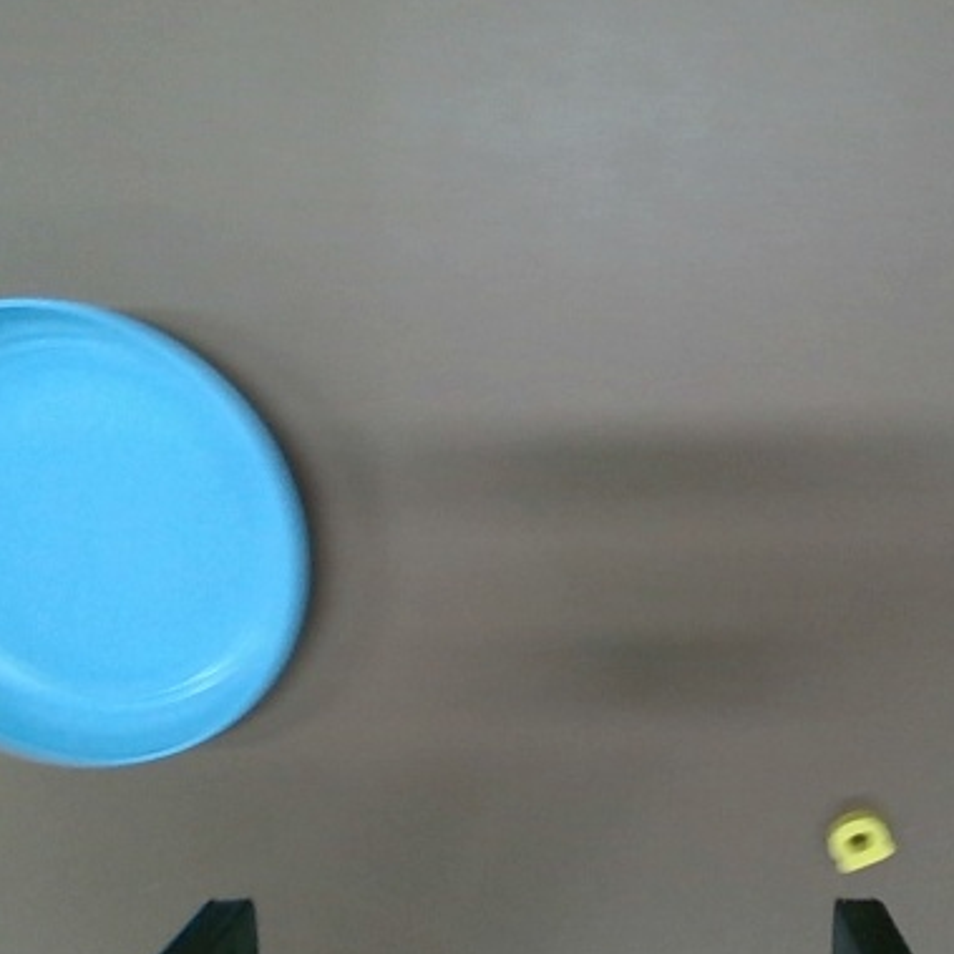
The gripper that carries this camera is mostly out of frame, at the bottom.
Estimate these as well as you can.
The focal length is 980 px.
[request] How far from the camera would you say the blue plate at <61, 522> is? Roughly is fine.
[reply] 41 centimetres
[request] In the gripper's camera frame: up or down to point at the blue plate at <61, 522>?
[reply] up
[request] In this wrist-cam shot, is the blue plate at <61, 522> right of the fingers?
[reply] no
